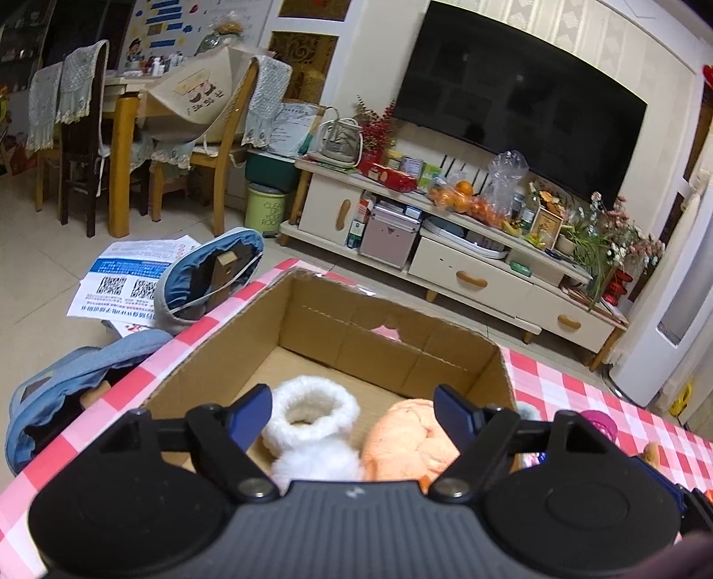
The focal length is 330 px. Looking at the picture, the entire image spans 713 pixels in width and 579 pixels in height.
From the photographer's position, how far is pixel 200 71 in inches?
35.74

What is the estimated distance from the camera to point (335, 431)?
229 mm

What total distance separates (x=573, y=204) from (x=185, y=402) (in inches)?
66.70

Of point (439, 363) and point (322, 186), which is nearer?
point (439, 363)

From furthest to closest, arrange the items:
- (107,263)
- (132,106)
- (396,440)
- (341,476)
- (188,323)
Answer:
(132,106), (107,263), (188,323), (396,440), (341,476)

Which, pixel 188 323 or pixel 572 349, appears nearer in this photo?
pixel 188 323

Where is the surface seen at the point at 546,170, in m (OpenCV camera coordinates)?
(0.864, -0.646, 1.222)

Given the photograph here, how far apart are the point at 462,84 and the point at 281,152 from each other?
2.948ft

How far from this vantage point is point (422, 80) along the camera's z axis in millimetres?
1194

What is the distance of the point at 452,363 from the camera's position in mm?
299

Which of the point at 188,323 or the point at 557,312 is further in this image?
the point at 557,312

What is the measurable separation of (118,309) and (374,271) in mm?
1192

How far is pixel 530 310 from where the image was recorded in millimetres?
1304

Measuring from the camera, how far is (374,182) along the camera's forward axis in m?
1.265

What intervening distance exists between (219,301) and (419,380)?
0.357 metres

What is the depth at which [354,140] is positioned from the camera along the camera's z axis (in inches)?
52.26

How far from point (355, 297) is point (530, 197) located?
4.562ft

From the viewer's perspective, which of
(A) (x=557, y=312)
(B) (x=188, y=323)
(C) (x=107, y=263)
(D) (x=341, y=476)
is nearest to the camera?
(D) (x=341, y=476)

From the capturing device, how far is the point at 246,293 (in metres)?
0.412

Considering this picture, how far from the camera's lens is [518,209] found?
4.396 ft

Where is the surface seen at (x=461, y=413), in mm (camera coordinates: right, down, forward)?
(40, 37, 116)

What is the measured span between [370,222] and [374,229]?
35 millimetres

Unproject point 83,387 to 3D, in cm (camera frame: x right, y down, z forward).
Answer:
(-23.0, 6.3, 20.8)
